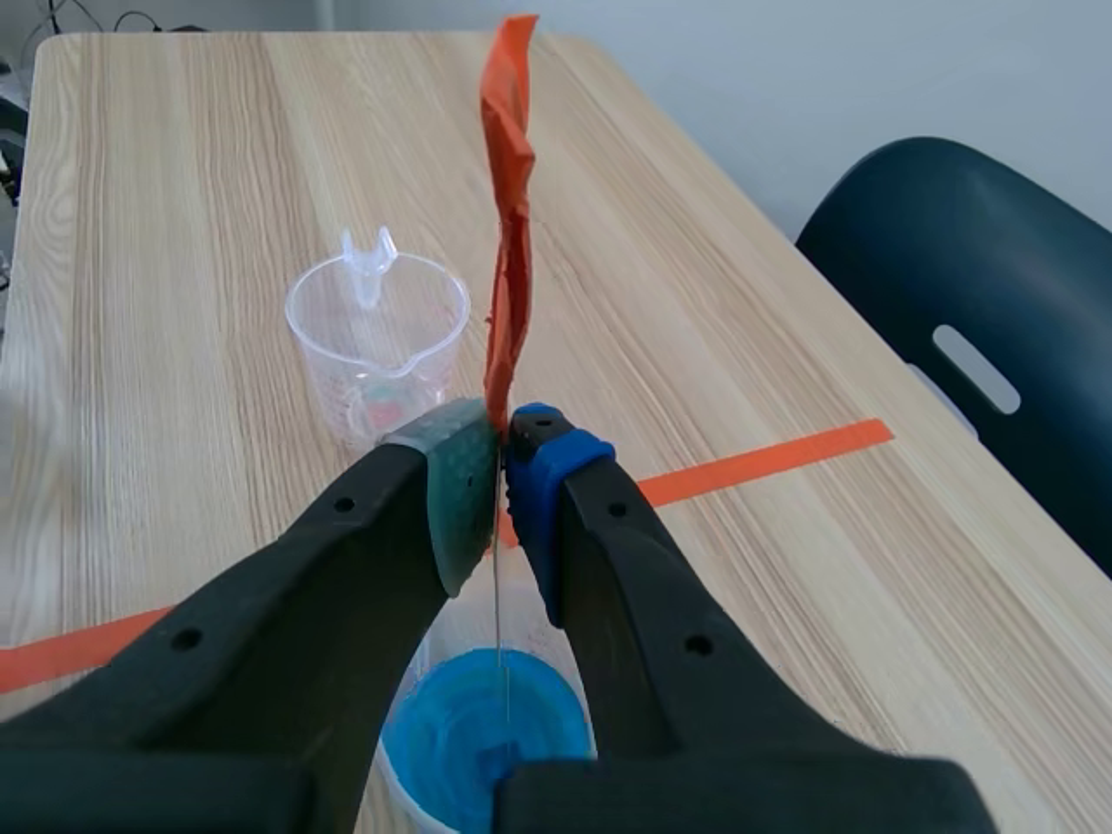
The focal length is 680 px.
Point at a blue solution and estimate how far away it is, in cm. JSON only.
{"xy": [449, 742], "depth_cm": 29.2}
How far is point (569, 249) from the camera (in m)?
0.552
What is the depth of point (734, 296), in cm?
54.7
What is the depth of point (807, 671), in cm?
35.2
